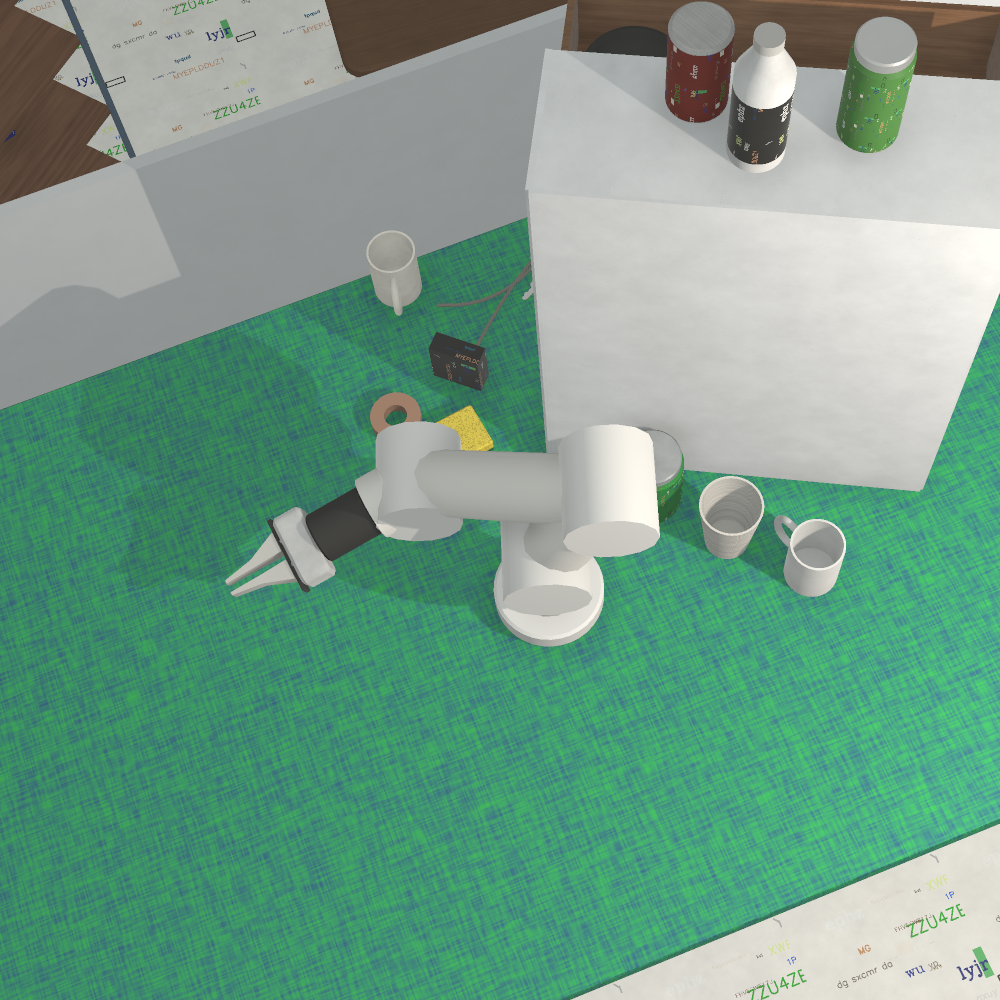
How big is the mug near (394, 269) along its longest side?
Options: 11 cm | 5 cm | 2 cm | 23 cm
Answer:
11 cm
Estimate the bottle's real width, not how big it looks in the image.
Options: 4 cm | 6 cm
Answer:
6 cm
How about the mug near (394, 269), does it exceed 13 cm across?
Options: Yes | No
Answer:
No
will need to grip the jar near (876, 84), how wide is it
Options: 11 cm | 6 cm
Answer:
6 cm
